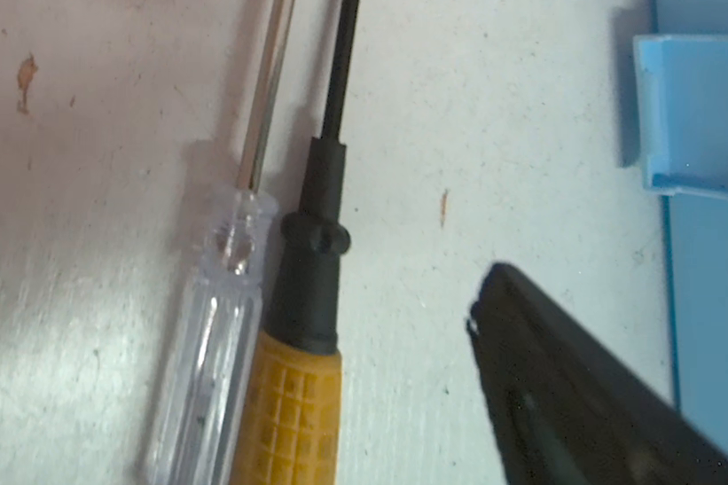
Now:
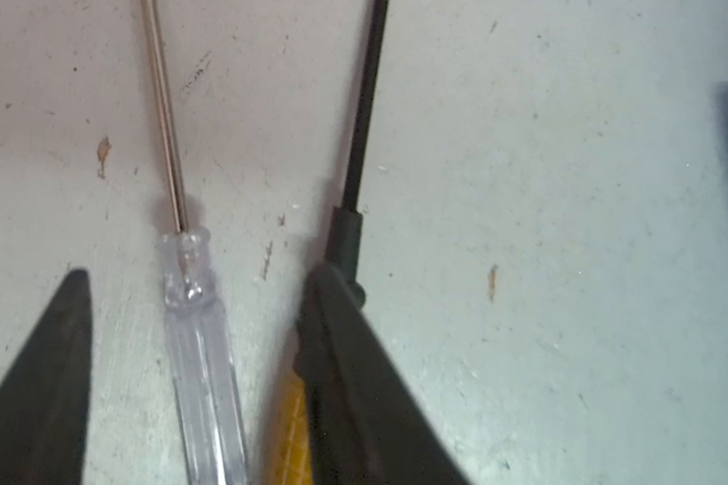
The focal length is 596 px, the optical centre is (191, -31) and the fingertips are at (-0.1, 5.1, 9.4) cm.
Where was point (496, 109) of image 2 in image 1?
[455, 27]
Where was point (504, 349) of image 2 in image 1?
[449, 275]
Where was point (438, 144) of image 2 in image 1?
[405, 64]
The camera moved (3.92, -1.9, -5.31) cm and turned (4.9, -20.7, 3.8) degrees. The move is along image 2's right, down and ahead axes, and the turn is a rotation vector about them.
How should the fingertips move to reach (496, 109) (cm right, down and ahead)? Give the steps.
Same point in image 1: (455, 27)
Lens distortion: small
Corrected for the turn = (455, 27) rotated by (-4.9, 20.7, -3.8) degrees = (792, 72)
Parallax in x = 792 - 496 = 296 px
Pixels from centre = 792 - 191 = 601 px
Depth = (focal length * move right - pixels from centre * move ahead) / parallax = (596 * 3.92 - 601 * (-5.31)) / 296 = (2336.32 - (-3191.31)) / 296 = 5527.63 / 296 = 18.7 cm
Right of the camera: about 9.6 cm
Down from the camera: about 4.1 cm
From the fingertips = (right, down, depth) - fingertips = (9.6, 4.1, 18.7) - (-0.1, 5.1, 9.4) = (9.7, -1.0, 9.3) cm
Is that point where the fingertips would close? no
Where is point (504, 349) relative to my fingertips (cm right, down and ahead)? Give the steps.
Same point in image 1: (449, 275)
Lens distortion: small
Corrected for the turn = (449, 275) rotated by (-4.9, 20.7, -3.8) degrees = (831, 415)
Parallax in x = 831 - 504 = 327 px
Pixels from centre = 831 - 191 = 640 px
Depth = (focal length * move right - pixels from centre * move ahead) / parallax = (596 * 3.92 - 640 * (-5.31)) / 327 = (2336.32 - (-3398.4)) / 327 = 5734.72 / 327 = 17.5 cm
Right of the camera: about 9.2 cm
Down from the camera: about 10.4 cm
From the fingertips = (right, down, depth) - fingertips = (9.2, 10.4, 17.5) - (-0.1, 5.1, 9.4) = (9.3, 5.3, 8.1) cm
Is that point where the fingertips would close? no
